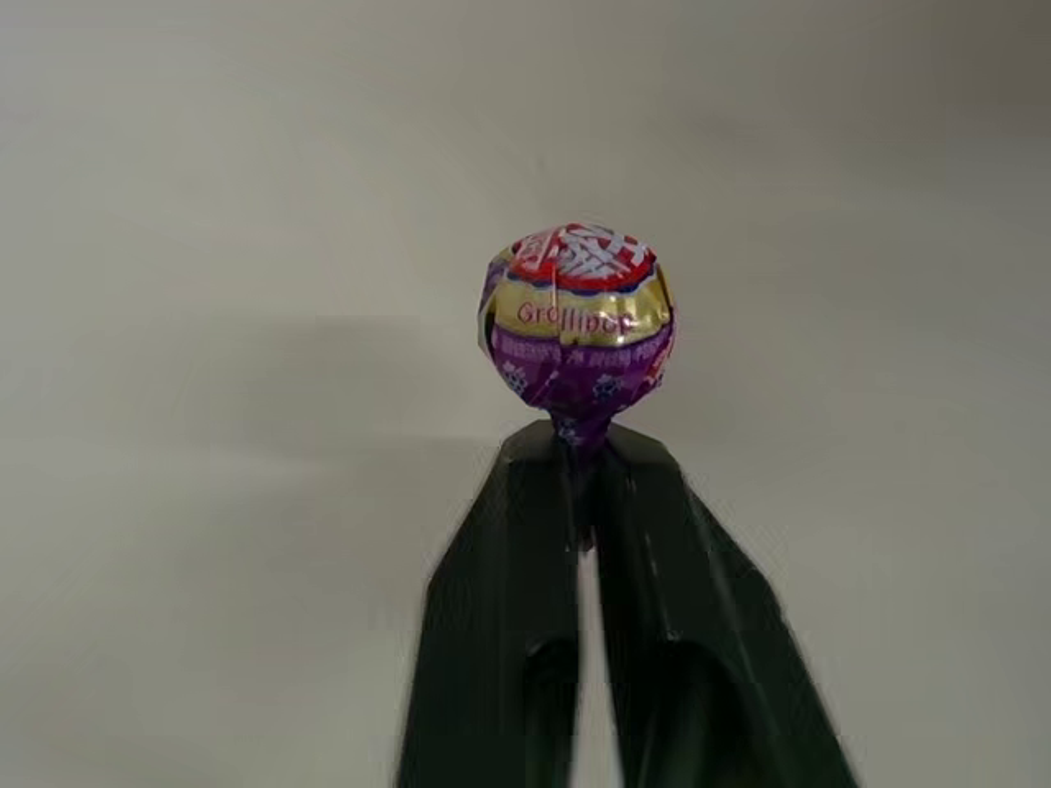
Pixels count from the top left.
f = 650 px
Input: How wide must the gripper open to fit around the purple lollipop (inches)? Reply in plain English.
Output: Roughly 1.1 in.
Input: camera to the purple lollipop distance pls
Give it in inches. Reply in plain English.
Output: That's 3.2 in.
